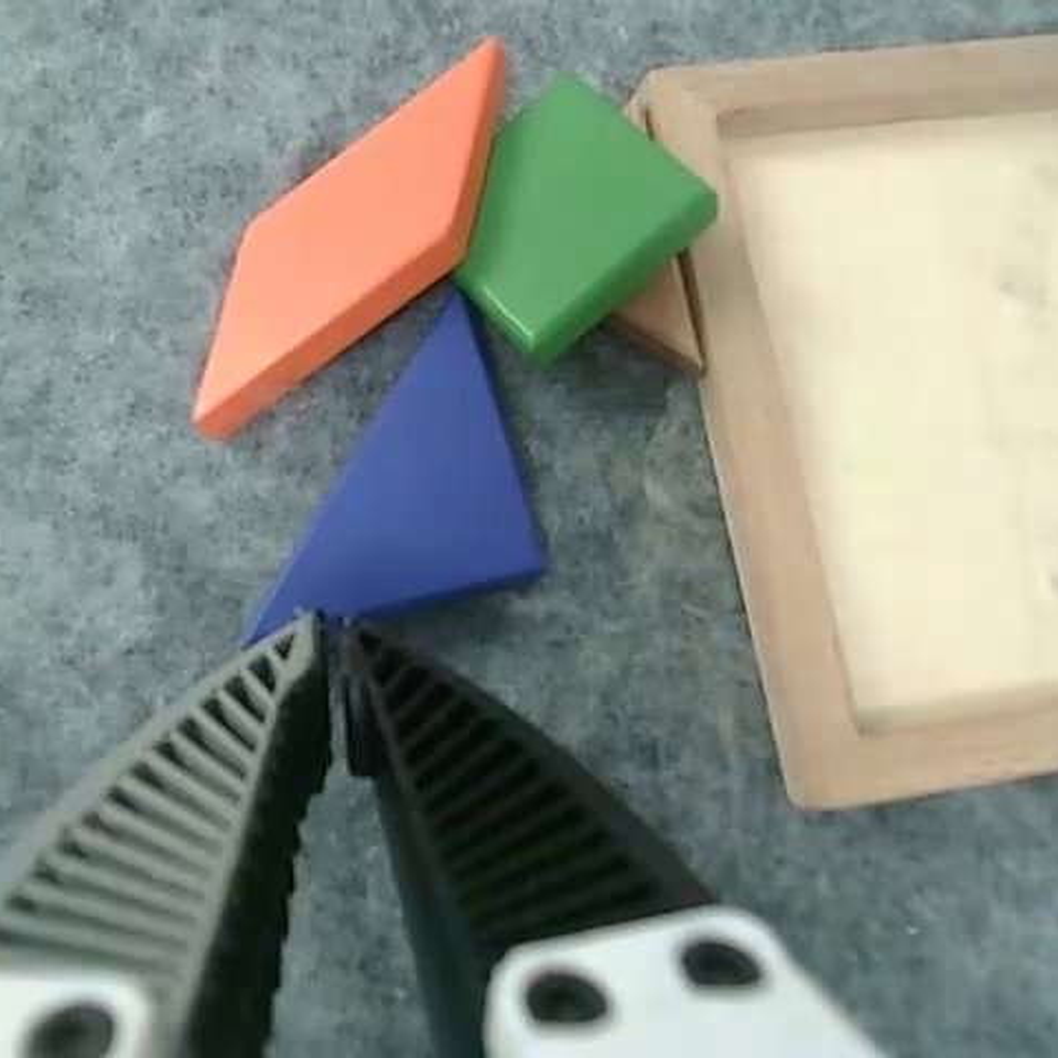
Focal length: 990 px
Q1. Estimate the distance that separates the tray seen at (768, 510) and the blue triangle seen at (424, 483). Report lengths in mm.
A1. roughly 53mm

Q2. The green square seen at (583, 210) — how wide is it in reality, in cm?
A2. roughly 3.5cm

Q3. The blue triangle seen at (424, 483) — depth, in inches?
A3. About 5.8in.

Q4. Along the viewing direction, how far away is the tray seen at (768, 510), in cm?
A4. I'd estimate 15.3cm.

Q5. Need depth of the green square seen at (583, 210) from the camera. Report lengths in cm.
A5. I'd estimate 14.7cm.

